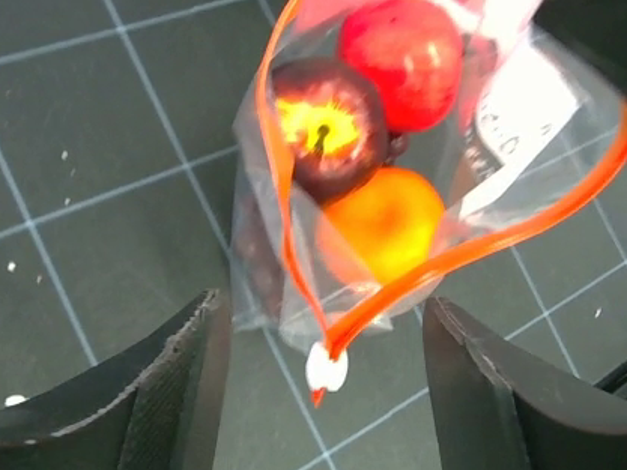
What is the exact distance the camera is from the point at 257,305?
399mm

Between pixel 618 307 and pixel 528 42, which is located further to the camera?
pixel 618 307

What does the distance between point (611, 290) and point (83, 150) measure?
430mm

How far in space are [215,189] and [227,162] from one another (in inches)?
0.86

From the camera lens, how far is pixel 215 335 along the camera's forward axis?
0.125m

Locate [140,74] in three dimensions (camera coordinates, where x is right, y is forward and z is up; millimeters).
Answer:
(-119, 412, 111)

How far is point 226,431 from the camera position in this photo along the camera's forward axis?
0.375 m

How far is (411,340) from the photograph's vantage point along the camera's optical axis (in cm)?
42.7

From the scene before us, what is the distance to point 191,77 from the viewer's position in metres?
0.423

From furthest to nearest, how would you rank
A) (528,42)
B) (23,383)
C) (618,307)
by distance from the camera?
1. (618,307)
2. (23,383)
3. (528,42)

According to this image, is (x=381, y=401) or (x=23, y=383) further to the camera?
(x=381, y=401)

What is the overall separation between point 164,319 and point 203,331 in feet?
0.903

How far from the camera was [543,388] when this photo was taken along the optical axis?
0.265 ft

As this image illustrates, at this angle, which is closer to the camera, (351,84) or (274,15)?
(351,84)

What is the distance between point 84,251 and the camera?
0.375 meters

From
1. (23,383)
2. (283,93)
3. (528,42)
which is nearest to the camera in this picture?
(528,42)

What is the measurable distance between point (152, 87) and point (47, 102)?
6.8 cm

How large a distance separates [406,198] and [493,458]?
23.9 cm

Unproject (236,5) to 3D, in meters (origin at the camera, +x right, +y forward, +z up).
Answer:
(-0.057, 0.446, 0.173)

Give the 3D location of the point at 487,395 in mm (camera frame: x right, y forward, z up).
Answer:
(26, 85, -24)

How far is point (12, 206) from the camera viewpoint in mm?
368

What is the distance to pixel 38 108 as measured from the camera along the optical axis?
1.267 feet
